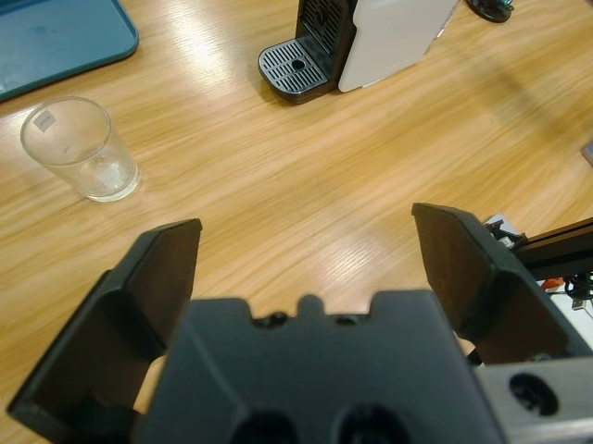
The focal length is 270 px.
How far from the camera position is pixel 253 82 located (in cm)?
38.4

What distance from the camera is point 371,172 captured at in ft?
1.243

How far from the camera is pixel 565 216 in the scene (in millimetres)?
423

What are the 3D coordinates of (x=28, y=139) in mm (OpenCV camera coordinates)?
(-240, -88, 234)

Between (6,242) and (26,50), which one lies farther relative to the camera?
(26,50)

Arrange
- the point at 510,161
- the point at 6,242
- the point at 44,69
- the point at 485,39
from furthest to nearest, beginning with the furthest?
the point at 485,39, the point at 510,161, the point at 44,69, the point at 6,242

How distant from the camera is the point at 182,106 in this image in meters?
0.353

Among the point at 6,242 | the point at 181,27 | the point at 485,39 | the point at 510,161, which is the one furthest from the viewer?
the point at 485,39

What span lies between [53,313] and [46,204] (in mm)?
116

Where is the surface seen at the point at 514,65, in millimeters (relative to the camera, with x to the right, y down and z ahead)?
(400, -330, 508)

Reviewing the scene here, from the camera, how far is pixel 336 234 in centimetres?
34.3

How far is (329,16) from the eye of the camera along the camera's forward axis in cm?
31.4

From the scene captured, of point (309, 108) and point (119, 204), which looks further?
point (309, 108)

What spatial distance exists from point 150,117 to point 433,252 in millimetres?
370

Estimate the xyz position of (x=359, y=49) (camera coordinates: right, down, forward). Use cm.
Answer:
(7.1, -23.6, 33.9)

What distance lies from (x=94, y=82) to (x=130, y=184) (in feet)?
0.522

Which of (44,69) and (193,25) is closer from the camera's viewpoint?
(44,69)

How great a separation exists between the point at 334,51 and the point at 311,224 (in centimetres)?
21.8

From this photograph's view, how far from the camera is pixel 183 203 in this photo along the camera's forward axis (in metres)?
0.318

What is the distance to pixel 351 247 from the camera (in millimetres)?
342

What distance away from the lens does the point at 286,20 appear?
1.403 ft

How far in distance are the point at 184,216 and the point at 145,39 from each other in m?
0.267

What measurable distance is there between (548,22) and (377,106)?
55.3 centimetres
